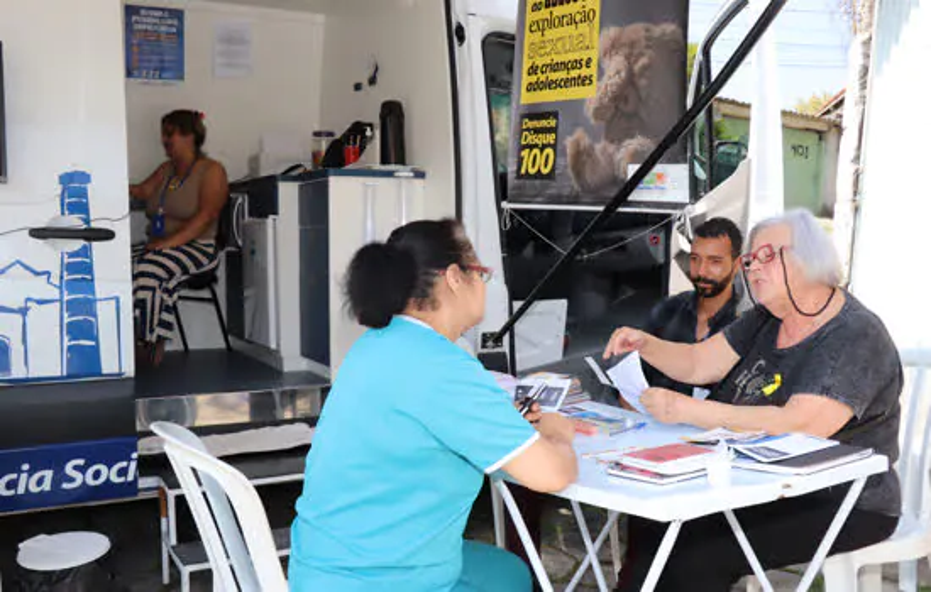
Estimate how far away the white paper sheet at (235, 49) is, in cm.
560.2
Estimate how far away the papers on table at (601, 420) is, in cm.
250.8
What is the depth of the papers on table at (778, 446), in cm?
207.8
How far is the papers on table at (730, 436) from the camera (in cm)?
222.3
